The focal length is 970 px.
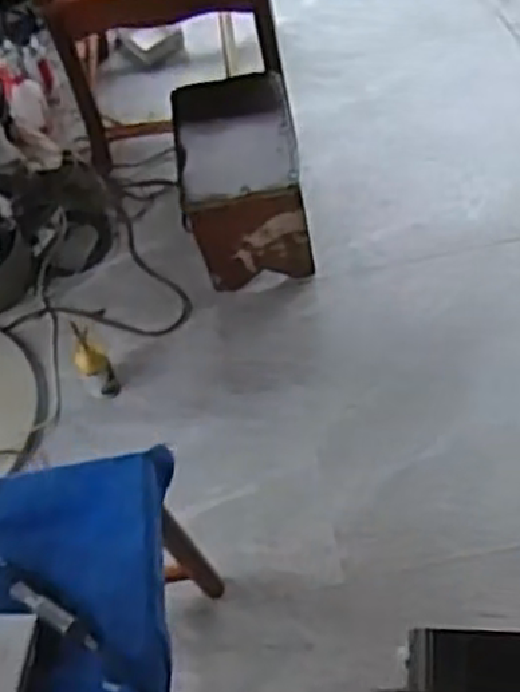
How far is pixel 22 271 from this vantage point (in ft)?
5.868

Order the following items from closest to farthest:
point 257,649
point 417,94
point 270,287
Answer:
point 257,649
point 270,287
point 417,94

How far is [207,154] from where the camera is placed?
163.1cm

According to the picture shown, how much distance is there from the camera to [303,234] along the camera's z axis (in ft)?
5.536

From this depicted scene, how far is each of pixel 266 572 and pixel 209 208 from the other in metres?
0.600

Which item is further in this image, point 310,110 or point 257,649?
point 310,110

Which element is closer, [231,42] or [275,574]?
[275,574]

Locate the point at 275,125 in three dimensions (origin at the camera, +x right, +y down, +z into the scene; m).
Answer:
(0.028, -0.372, 1.639)

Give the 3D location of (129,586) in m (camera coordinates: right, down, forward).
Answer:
(-0.142, 0.265, 1.063)

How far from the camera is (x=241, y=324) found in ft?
5.708

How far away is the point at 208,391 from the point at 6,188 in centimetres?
54.5

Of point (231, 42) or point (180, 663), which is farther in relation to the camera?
point (231, 42)

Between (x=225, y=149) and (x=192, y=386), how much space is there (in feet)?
1.334

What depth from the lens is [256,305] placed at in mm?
1754

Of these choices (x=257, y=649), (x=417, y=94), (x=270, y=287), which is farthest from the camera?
(x=417, y=94)

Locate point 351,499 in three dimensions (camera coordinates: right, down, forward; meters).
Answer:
(0.146, 0.244, 1.517)

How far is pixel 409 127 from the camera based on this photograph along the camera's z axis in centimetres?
190.6

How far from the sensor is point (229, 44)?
2.002 meters

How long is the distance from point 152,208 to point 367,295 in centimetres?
47.1

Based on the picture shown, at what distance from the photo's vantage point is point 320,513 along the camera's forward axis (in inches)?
59.68

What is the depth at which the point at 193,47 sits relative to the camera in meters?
2.117

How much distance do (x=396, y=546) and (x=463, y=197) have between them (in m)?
0.700

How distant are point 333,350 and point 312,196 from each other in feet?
1.154
